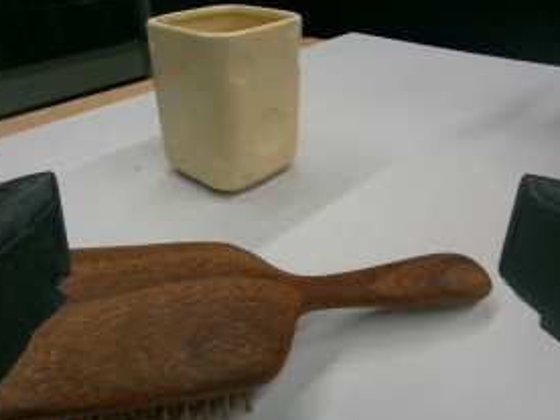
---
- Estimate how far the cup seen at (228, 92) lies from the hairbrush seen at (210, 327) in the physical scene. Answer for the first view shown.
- 15.1 cm
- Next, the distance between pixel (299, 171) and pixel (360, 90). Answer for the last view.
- 19.9 cm
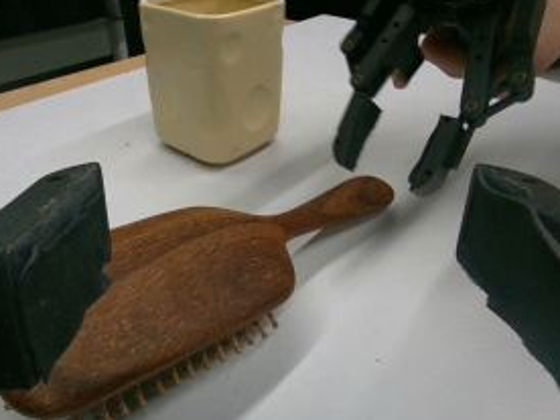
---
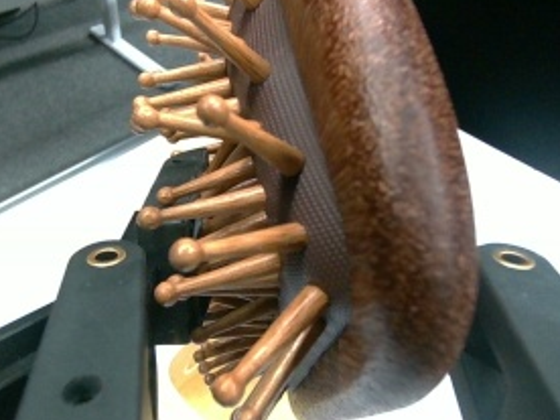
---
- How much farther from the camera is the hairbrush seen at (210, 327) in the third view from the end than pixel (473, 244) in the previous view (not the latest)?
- 6.4 cm
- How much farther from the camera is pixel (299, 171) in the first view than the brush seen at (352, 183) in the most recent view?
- 28.2 cm
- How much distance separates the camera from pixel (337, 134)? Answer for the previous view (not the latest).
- 24.9 cm
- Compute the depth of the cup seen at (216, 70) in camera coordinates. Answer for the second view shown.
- 28.1 cm
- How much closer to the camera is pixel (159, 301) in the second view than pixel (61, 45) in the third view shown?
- 152.4 cm
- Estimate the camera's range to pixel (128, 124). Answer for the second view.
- 38.7 cm
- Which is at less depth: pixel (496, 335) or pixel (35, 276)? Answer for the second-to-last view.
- pixel (35, 276)
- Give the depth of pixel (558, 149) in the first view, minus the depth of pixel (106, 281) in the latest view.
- 30.9 cm
